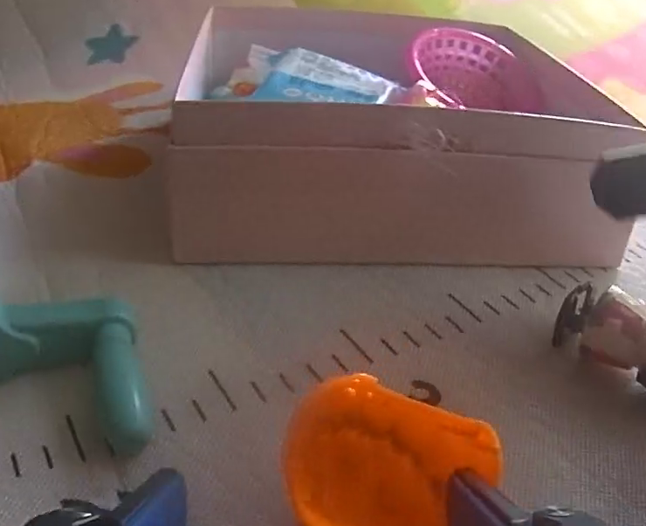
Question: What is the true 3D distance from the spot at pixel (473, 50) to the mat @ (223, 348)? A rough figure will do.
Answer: Around 241 mm.

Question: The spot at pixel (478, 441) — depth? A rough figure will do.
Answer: Around 137 mm.

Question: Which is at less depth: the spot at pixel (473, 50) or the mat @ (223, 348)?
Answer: The mat @ (223, 348).

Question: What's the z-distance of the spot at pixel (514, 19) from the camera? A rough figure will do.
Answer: Around 525 mm.

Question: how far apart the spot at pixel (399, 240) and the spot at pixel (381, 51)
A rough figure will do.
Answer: Around 178 mm.

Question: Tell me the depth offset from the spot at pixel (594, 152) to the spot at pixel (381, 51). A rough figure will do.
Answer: Around 150 mm.

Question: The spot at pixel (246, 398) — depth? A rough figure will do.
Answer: Around 199 mm.

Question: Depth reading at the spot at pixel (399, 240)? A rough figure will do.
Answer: Around 261 mm.

